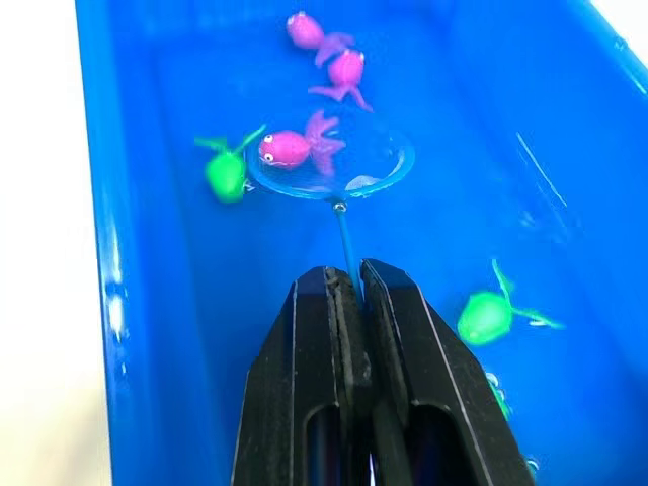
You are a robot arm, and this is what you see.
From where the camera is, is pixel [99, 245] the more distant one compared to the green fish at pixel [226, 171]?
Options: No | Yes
No
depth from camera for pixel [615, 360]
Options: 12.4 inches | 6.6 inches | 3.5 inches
6.6 inches
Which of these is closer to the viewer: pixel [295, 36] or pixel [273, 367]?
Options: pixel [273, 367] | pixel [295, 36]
pixel [273, 367]
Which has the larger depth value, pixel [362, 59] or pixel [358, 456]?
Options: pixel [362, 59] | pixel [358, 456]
pixel [362, 59]
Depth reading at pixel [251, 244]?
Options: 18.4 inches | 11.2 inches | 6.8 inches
6.8 inches
